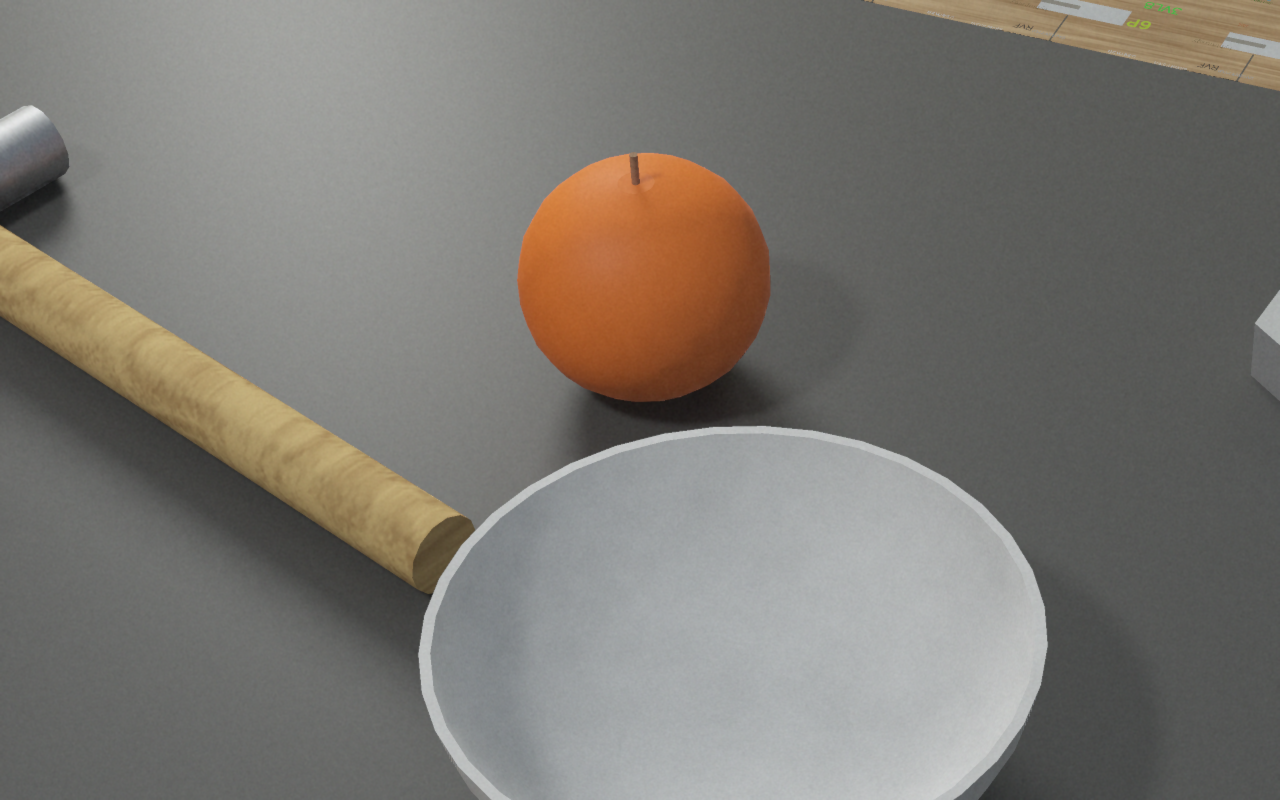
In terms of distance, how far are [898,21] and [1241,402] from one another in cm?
23.7

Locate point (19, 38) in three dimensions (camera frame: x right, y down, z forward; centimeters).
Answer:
(-23.0, -13.4, 108.0)

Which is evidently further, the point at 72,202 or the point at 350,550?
the point at 72,202

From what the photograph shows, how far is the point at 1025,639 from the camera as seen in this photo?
74.5cm

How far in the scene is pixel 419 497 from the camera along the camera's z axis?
2.723 ft

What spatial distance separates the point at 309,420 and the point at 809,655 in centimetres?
17.1

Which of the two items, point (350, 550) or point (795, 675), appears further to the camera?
point (350, 550)

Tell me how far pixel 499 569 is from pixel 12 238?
0.816 ft

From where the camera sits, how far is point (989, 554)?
0.768 metres

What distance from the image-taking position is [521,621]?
2.584ft

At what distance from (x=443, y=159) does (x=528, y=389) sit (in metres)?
0.131

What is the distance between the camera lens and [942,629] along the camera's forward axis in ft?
2.563

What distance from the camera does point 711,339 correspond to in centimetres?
85.7

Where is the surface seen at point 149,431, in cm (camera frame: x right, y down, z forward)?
(-15.2, 1.0, 90.0)

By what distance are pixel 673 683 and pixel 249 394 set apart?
16.7 centimetres

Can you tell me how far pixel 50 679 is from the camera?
82.0cm

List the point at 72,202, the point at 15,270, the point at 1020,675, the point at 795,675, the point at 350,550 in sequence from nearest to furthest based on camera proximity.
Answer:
the point at 1020,675, the point at 795,675, the point at 350,550, the point at 15,270, the point at 72,202

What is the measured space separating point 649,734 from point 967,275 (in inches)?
8.76

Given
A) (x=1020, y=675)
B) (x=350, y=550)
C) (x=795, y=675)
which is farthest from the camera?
(x=350, y=550)

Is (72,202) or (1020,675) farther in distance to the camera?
(72,202)

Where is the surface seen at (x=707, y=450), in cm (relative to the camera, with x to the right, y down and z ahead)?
(1.9, 1.4, 80.4)

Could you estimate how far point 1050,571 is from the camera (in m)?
0.824

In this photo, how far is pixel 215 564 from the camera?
85.1 centimetres
